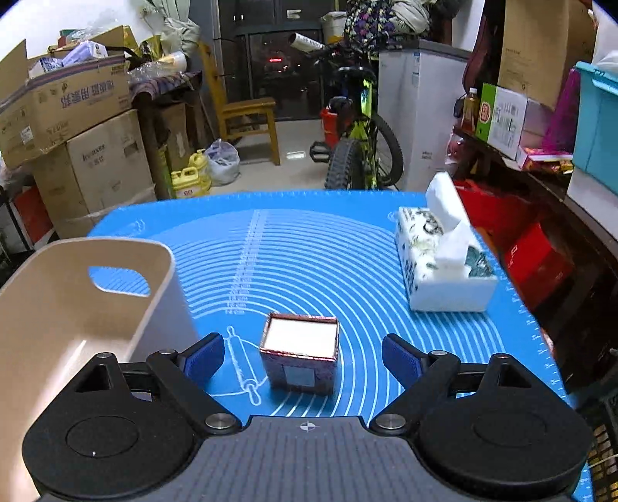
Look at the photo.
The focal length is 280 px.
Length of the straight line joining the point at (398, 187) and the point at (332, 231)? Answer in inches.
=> Approx. 46.5 inches.
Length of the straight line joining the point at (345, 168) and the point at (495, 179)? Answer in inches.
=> Approx. 30.5 inches.
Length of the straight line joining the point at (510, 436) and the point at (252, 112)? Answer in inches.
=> Approx. 75.3 inches.
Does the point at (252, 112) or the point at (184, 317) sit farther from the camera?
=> The point at (252, 112).
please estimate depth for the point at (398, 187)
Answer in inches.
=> Approx. 56.0 inches.
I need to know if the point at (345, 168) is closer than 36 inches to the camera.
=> Yes.
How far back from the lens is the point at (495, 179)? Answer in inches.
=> Approx. 36.6 inches.
